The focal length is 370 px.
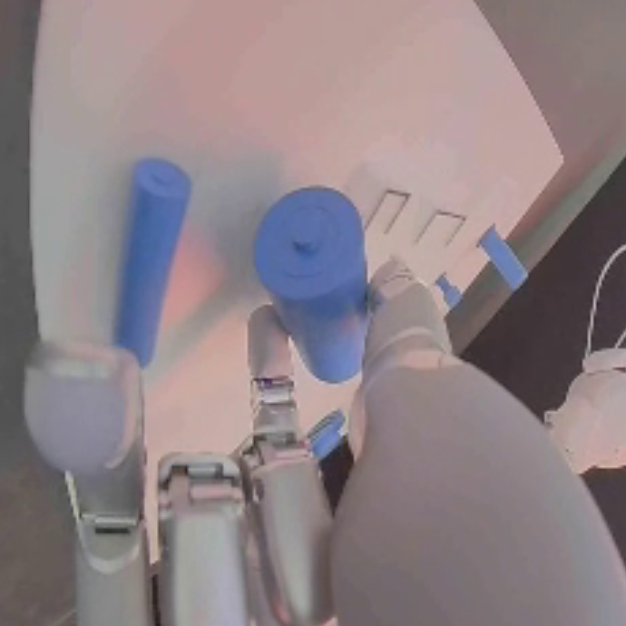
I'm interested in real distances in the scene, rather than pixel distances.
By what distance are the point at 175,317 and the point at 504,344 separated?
741 millimetres

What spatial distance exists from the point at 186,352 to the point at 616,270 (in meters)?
0.763

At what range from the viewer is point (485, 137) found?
0.173 metres

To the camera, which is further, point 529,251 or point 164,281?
point 529,251

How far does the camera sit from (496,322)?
71.3 cm

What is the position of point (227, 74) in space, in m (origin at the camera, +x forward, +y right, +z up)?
(0.082, -0.021, 0.045)

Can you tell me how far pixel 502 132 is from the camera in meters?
0.180

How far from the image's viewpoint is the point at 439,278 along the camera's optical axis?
258mm

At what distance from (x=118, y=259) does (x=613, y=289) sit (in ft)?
2.590

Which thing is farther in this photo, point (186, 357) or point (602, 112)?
point (602, 112)

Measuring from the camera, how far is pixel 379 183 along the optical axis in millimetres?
147

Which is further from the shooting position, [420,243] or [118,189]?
[420,243]

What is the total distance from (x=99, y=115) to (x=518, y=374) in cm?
81.0

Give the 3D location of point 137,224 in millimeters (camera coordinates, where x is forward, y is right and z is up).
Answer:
(77, -39, 17)

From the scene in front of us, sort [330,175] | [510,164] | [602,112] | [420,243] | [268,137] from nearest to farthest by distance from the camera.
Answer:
[268,137] < [330,175] < [420,243] < [510,164] < [602,112]

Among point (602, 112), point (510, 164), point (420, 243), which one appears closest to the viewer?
point (420, 243)

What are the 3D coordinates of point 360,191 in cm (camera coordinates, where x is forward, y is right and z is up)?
(14.3, 1.8, 3.8)

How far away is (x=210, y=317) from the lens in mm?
136

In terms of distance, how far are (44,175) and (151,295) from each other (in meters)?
0.034

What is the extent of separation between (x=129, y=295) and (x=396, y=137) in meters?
0.103

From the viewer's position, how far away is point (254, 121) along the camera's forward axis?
3.72 inches

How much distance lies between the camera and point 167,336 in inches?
4.96

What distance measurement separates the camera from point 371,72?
0.106 m
